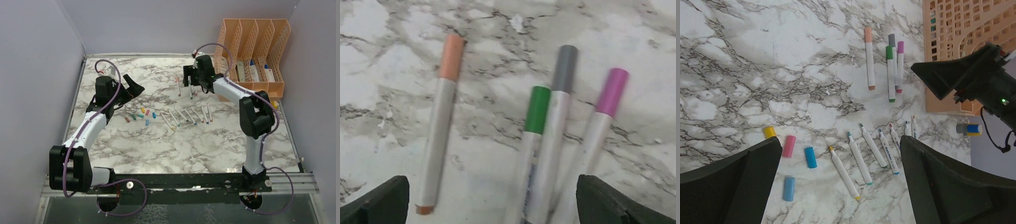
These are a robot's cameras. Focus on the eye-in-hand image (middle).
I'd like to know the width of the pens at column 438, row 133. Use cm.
1.4 cm.

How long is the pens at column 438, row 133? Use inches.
4.9 in.

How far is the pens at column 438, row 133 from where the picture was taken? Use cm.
22.9 cm.

